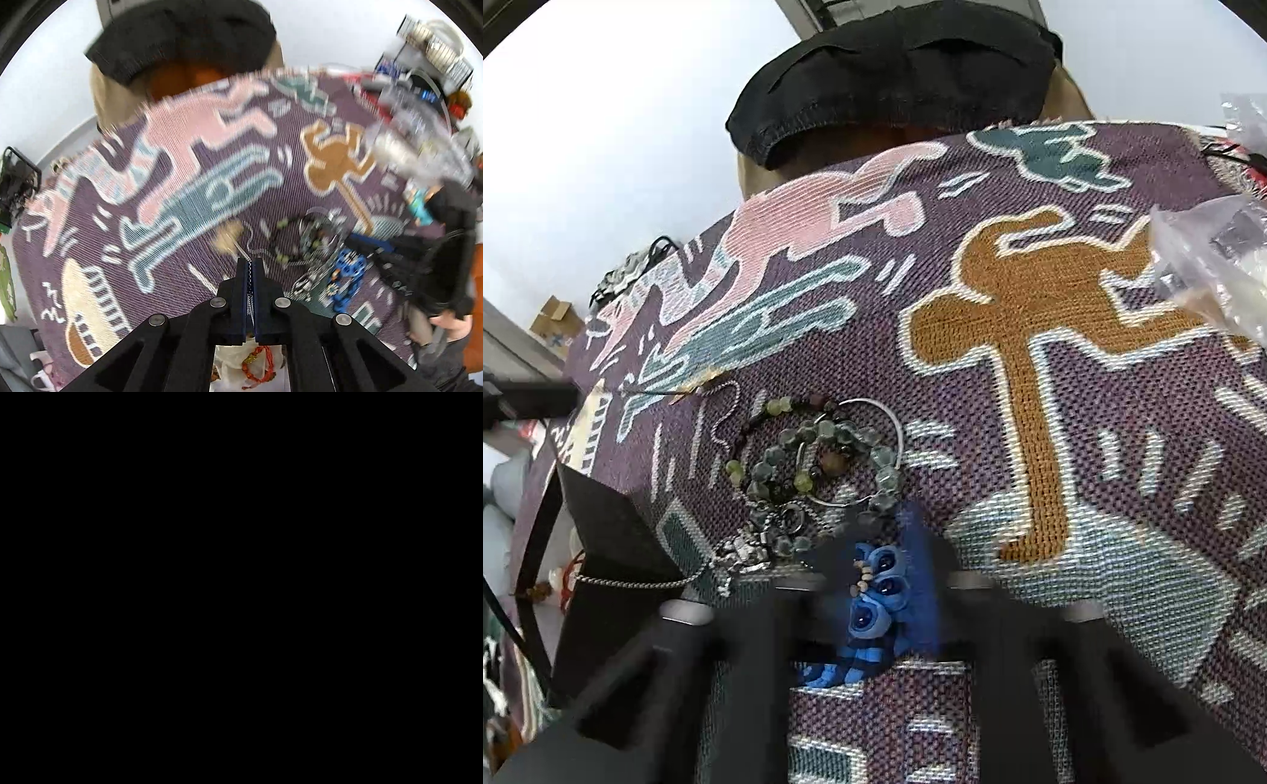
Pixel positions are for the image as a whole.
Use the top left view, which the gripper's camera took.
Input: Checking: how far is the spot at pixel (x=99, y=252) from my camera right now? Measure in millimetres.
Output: The camera sees the spot at pixel (x=99, y=252) at a depth of 196mm.
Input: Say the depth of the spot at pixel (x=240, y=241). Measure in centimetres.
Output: The range from the camera to the spot at pixel (x=240, y=241) is 21.6cm.
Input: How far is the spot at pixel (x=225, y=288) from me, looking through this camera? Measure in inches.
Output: The camera sees the spot at pixel (x=225, y=288) at a depth of 3.6in.
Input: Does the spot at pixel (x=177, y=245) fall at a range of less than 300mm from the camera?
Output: Yep.
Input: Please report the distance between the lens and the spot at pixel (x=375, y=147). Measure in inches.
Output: The distance between the lens and the spot at pixel (x=375, y=147) is 10.3in.
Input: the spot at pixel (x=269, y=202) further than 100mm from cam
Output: Yep.
